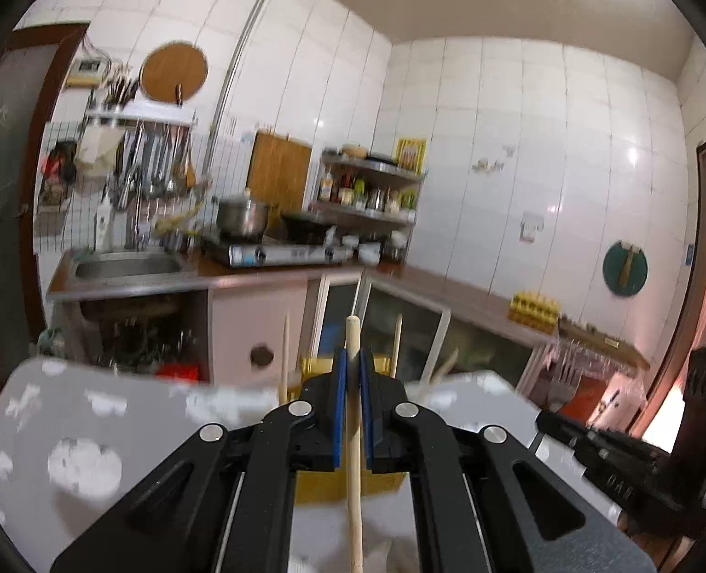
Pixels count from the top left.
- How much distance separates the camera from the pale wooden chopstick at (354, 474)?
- 0.10 m
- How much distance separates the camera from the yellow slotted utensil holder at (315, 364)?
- 0.29 m
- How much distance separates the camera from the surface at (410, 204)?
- 1.93 m
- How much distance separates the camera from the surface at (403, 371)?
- 1.51 m
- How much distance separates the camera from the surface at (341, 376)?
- 0.10 m
